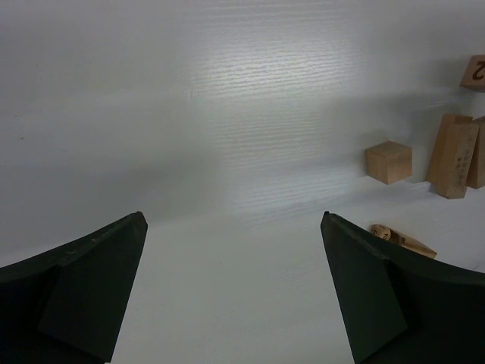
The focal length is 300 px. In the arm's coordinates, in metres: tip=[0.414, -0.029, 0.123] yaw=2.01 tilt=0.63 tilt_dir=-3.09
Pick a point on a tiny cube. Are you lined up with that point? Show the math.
Tiny cube: pixel (389, 159)
Spot straight below the gripper: (201, 166)
Offset right in the image ≈ 0.171 m
Offset up in the image ≈ 0.001 m
Image right, in the arm's axes = (cos(yaw), sin(yaw)) = (cos(2.01), sin(2.01)) = (-0.425, 0.905)
Image up, in the arm's axes = (-sin(yaw), cos(yaw)) = (-0.905, -0.425)
Move = offset right × image right + offset up × image up = 0.171 × (-0.425, 0.905) + 0.001 × (-0.905, -0.425) = (-0.074, 0.154) m
New position = tip + move = (0.414, -0.029) + (-0.074, 0.154) = (0.340, 0.125) m
Distance to move = √((-0.074)² + 0.154²) = 0.171 m
Lined up (within 0.02 m)? 0.171 ≥ 0.02, so no
